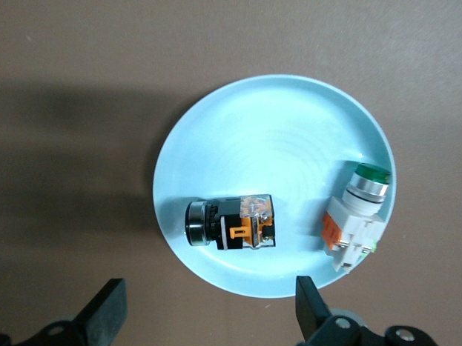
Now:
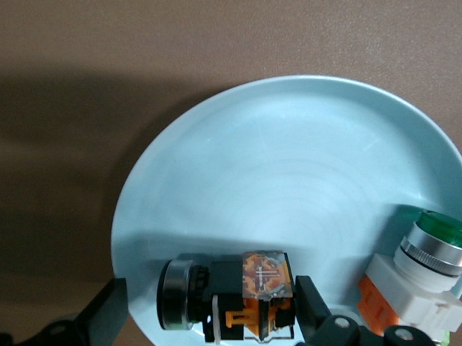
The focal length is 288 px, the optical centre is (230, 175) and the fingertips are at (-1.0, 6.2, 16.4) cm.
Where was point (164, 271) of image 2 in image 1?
[188, 207]
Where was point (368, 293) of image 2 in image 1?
[327, 223]
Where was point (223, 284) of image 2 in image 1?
[227, 210]
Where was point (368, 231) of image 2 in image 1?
[325, 180]
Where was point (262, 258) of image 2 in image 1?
[254, 198]
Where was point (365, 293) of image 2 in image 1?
[325, 223]
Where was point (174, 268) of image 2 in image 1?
[195, 206]
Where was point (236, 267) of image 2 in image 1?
[236, 202]
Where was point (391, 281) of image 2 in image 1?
[339, 210]
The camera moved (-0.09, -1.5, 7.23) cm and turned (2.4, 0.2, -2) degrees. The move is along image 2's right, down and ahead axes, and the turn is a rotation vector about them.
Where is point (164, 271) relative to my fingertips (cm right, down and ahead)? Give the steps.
Same point in image 1: (188, 207)
Lens distortion: small
With the camera's turn undone = (188, 207) rotated by (-2.4, -0.2, 2) degrees = (185, 218)
Shift in y = 218 - 271 = -53 px
Pixels from centre = 218 - 175 = 43 px
Depth = (focal length * move down - pixels from centre * move ahead) / shift = (288 * (-1.5) - 43 * 7.23) / (-53) = (-432 - 310.89) / (-53) = -742.89 / (-53) = 14.0 cm
Right of the camera = (x - centre x) * depth / focal length = (164 - 230) * 14.0 / 288 = -3.2 cm
Down from the camera = (y - centre y) * depth / focal length = (271 - 175) * 14.0 / 288 = 4.7 cm
From the fingertips = (right, down, depth) - fingertips = (-3.2, 4.7, 14.0) - (-1.0, 6.2, 16.4) = (-2.2, -1.5, -2.4) cm
Would closing now pinch that exact spot? maybe
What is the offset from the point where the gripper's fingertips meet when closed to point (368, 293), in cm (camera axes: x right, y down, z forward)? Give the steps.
Same point in image 1: (327, 223)
Lens distortion: small
With the camera's turn undone = (327, 223) rotated by (-2.4, -0.2, 2) degrees = (325, 239)
Shift in y = 239 - 293 = -54 px
Pixels from centre = 239 - 175 = 64 px
Depth = (focal length * move down - pixels from centre * move ahead) / shift = (288 * (-1.5) - 64 * 7.23) / (-54) = (-432 - 462.72) / (-54) = -894.72 / (-54) = 16.6 cm
Right of the camera = (x - centre x) * depth / focal length = (368 - 230) * 16.6 / 288 = 8.0 cm
Down from the camera = (y - centre y) * depth / focal length = (293 - 175) * 16.6 / 288 = 6.8 cm
From the fingertips = (right, down, depth) - fingertips = (8.0, 6.8, 16.6) - (-1.0, 6.2, 16.4) = (9.0, 0.6, 0.2) cm
Would closing now pinch that exact spot? no
